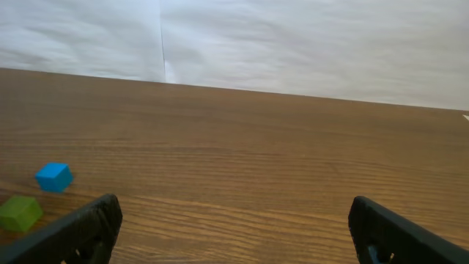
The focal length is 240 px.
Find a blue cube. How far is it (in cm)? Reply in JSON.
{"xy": [53, 176], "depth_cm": 30.0}
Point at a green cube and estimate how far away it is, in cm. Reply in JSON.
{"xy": [20, 213], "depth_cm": 25.3}
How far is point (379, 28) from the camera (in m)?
0.52
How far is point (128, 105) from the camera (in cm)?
52.3
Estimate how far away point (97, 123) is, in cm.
45.6
